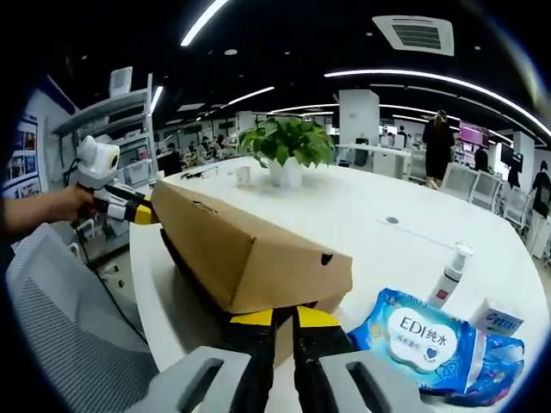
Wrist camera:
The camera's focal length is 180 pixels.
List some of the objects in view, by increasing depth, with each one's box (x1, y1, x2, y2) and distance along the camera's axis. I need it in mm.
green potted plant: [240, 117, 334, 187], 616 mm
white cup: [235, 166, 251, 187], 768 mm
gray mesh chair: [410, 148, 426, 184], 2277 mm

